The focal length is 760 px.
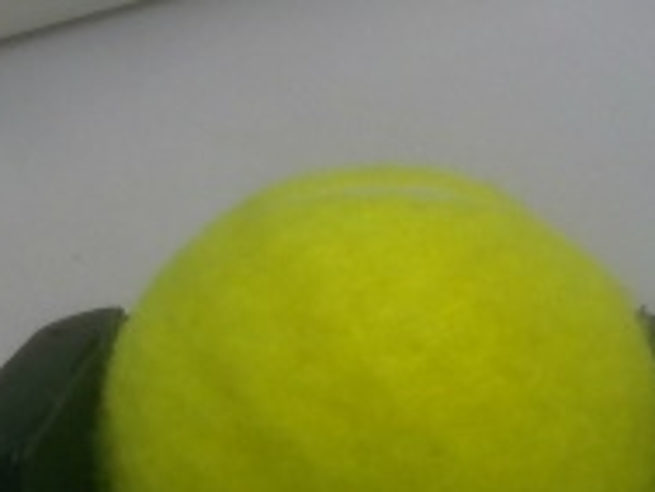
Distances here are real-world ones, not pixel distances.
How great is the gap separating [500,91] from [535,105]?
0.52 inches

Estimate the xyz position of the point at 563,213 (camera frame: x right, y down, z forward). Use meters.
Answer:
(0.072, -0.010, 0.234)

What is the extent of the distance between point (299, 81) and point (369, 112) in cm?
2.9

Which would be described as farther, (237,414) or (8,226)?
(8,226)

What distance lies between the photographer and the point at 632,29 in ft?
0.997

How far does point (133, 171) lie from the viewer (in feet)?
0.781

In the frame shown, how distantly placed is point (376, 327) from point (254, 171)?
0.624ft

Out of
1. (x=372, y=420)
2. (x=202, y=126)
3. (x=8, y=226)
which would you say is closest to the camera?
(x=372, y=420)

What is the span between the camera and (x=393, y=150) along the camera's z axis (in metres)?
0.250

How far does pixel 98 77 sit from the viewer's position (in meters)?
0.268

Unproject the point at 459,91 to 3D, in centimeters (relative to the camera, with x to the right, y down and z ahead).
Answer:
(4.6, -5.4, 27.2)

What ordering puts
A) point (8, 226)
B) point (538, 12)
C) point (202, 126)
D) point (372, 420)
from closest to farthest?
point (372, 420), point (8, 226), point (202, 126), point (538, 12)

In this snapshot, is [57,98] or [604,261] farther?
[57,98]

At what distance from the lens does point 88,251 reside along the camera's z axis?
0.706ft

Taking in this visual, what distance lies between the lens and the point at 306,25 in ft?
0.969

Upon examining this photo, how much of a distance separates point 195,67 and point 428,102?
84mm

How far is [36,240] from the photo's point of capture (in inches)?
8.52

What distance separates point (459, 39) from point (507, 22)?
0.024 m

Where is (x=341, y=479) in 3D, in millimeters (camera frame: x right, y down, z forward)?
(1, 17, 53)

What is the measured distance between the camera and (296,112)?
10.26 inches

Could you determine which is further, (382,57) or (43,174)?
(382,57)

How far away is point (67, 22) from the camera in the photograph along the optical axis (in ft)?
0.940

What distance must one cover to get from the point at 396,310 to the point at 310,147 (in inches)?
7.78
